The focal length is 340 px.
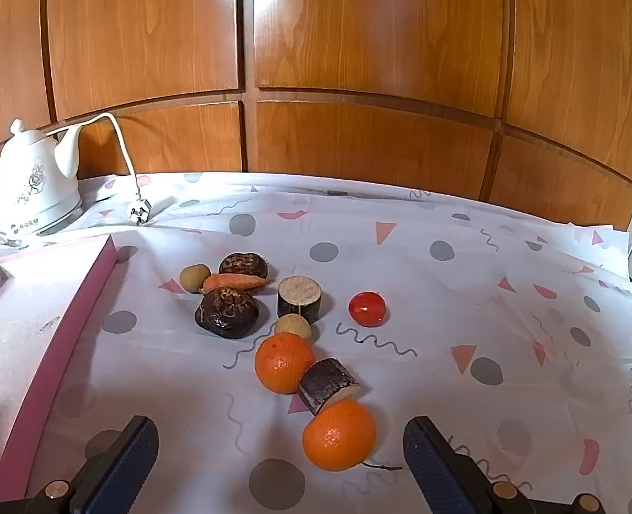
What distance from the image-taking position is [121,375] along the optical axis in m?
0.198

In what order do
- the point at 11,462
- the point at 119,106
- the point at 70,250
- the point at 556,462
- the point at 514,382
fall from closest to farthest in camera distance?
the point at 11,462 → the point at 556,462 → the point at 514,382 → the point at 70,250 → the point at 119,106

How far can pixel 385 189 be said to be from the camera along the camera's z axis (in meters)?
0.498

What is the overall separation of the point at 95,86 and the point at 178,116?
0.175 m

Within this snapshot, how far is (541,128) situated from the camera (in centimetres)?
43.6

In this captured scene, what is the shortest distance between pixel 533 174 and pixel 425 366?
43.7cm

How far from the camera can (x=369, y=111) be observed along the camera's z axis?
46.5 centimetres

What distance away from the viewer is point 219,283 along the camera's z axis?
27.5 centimetres

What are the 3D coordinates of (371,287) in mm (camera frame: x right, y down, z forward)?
(53, 28, 319)

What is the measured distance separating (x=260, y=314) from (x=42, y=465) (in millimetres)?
203

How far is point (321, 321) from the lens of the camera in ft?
0.897

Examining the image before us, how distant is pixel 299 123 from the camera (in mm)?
482

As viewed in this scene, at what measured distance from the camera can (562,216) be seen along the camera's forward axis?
0.502m

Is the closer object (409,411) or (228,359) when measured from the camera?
(409,411)

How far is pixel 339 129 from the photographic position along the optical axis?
48.2cm

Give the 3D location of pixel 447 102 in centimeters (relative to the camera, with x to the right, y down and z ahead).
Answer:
(19.7, -23.6, 44.5)

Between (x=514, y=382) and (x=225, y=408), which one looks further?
(x=514, y=382)

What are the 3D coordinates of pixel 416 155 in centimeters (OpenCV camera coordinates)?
(15.4, -15.9, 49.1)

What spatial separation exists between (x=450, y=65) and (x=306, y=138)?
248mm

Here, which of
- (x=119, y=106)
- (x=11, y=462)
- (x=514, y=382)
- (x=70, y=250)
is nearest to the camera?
(x=11, y=462)

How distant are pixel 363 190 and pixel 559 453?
1.380 ft

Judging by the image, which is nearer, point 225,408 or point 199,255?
point 225,408

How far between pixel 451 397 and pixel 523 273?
0.233 meters
